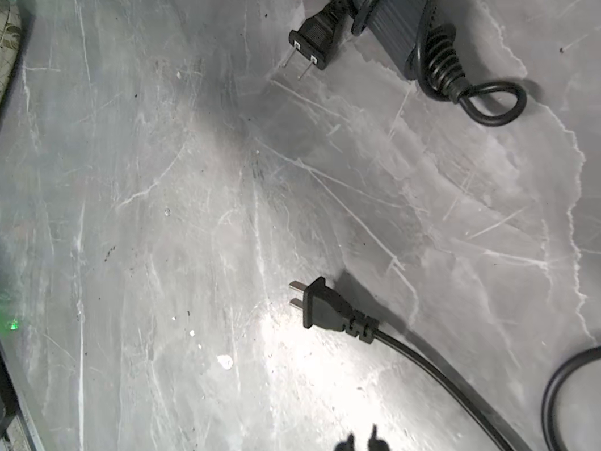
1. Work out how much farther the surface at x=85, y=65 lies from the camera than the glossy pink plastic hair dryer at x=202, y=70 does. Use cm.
no glossy pink plastic hair dryer in this image
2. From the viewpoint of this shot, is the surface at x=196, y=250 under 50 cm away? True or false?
true
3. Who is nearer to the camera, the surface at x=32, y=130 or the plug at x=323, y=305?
the plug at x=323, y=305
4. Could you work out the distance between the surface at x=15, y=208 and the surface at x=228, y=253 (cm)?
30.1 cm
